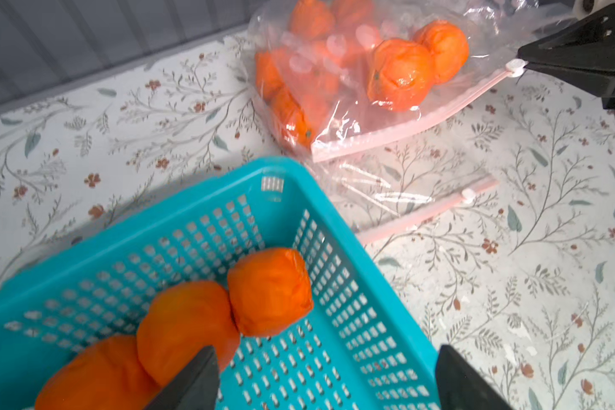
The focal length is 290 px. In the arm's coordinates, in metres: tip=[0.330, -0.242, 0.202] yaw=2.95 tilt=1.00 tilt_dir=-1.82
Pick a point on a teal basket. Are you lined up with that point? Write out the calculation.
Teal basket: at (332, 386)
Where the gripper would land if lowered straight down: (308, 368)
Offset right in the picture ≈ 0.022 m
Offset up in the picture ≈ -0.013 m
Picture right, in the arm's axes = (cos(yaw), sin(yaw)) = (cos(2.95), sin(2.95)) = (-0.982, 0.190)
Picture up, in the arm's axes = (-sin(yaw), cos(yaw)) = (-0.190, -0.982)
Move = offset right * picture right + offset up * picture up = 0.022 * (-0.982, 0.190) + (-0.013) * (-0.190, -0.982) = (-0.019, 0.017) m
Target = tip + move = (0.330, -0.242) + (-0.019, 0.017) = (0.311, -0.225) m
Distance to move = sqrt((-0.019)^2 + 0.017^2) = 0.025 m
Lined up (within 0.02 m)? 0.025 >= 0.02, so no
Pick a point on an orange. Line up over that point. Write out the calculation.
Orange: at (186, 322)
Where the gripper would land if lowered straight down: (308, 368)
Offset right in the picture ≈ -0.088 m
Offset up in the picture ≈ 0.026 m
Picture right, in the arm's axes = (cos(yaw), sin(yaw)) = (cos(2.95), sin(2.95)) = (-0.982, 0.190)
Picture up, in the arm's axes = (-sin(yaw), cos(yaw)) = (-0.190, -0.982)
Move = offset right * picture right + offset up * picture up = -0.088 * (-0.982, 0.190) + 0.026 * (-0.190, -0.982) = (0.081, -0.042) m
Target = tip + move = (0.330, -0.242) + (0.081, -0.042) = (0.411, -0.284) m
Distance to move = sqrt(0.081^2 + (-0.042)^2) = 0.091 m
Lined up to begin with (within 0.02 m)? 0.091 >= 0.02, so no
